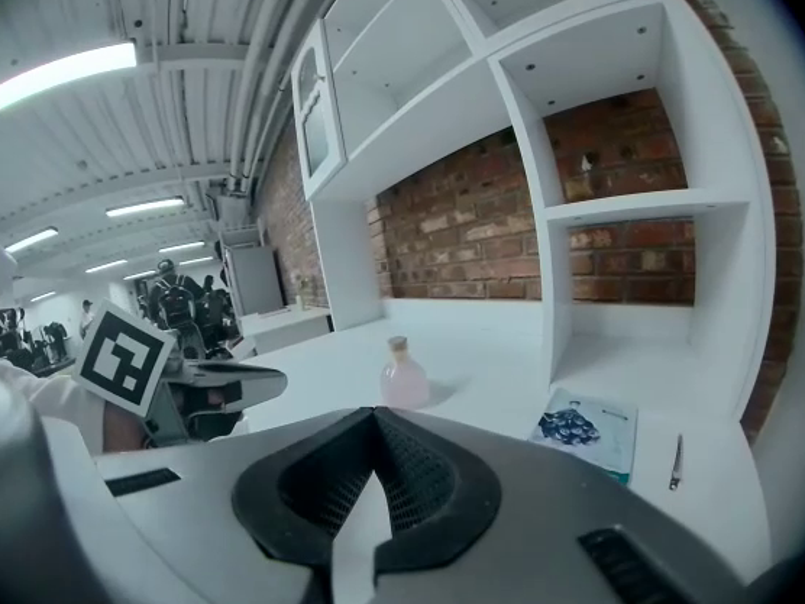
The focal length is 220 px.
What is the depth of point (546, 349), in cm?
25.5
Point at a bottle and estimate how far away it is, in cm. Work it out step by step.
Position in the image: (404, 383)
Endpoints: (382, 372), (424, 372)
Span in the image = 424 − 382 = 42 px
Physical span ≈ 6.4 cm
Distance = focal length × physical span / span in the image = 220 × 6.4 / 42 = 33.5 cm
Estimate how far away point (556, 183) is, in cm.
31.2
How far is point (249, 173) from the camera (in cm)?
232.7
